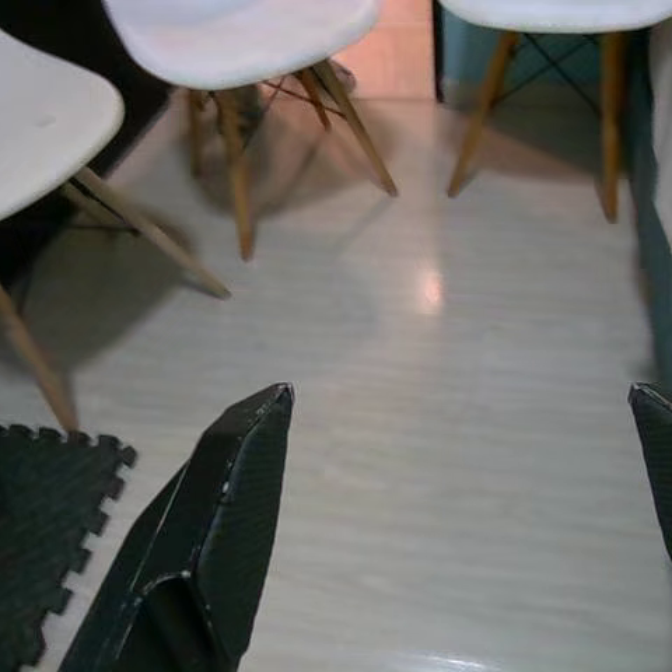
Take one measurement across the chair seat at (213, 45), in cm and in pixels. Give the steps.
Real size ≈ 35.3 cm
Endpoints: (125, 45), (347, 45)
Size in pixels = 347 − 125 = 222 px
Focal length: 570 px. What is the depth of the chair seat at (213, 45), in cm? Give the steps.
Depth = focal length × real size ÷ size in pixels = 570 × 35.3 ÷ 222 = 90.6 cm
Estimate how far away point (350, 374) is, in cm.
98.4
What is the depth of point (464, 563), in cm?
79.9
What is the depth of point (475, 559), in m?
0.801
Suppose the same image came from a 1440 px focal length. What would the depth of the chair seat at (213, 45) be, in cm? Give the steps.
Depth = focal length × real size ÷ size in pixels = 1440 × 35.3 ÷ 222 = 229.0 cm
